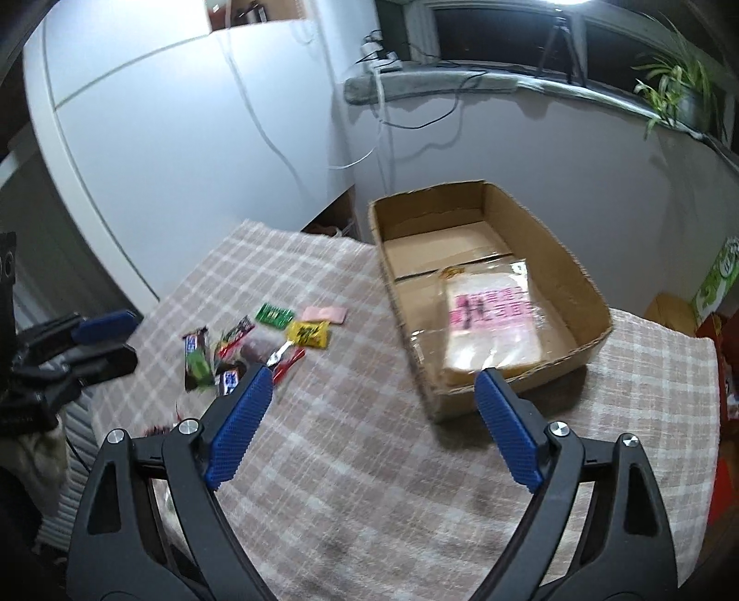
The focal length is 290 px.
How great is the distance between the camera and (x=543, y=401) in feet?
0.648

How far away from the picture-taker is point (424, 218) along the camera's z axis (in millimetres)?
365

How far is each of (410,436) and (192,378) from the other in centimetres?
23.5

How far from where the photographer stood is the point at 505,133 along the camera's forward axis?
50.1 centimetres

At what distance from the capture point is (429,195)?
347mm

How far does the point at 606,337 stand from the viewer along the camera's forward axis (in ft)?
0.531

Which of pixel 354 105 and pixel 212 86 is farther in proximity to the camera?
pixel 354 105

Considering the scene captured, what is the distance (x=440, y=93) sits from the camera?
0.506 metres

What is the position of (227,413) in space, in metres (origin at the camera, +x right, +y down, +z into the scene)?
(-0.045, 0.038, 0.075)

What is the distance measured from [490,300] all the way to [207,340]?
0.317 metres

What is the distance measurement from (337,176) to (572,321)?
695 mm

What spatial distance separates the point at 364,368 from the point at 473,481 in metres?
0.141

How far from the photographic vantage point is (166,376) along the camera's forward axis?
0.910 feet

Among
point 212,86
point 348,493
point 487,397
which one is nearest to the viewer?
point 487,397

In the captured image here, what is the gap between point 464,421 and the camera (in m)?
0.204

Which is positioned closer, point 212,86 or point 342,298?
point 342,298

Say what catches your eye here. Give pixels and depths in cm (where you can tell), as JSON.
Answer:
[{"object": "pink label", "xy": [488, 323], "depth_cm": 21.5}, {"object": "potted plant", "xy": [673, 88]}, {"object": "brown cardboard box", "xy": [596, 300], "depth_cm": 18.8}]

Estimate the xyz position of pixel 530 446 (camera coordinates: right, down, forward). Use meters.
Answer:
(0.044, 0.043, 0.062)
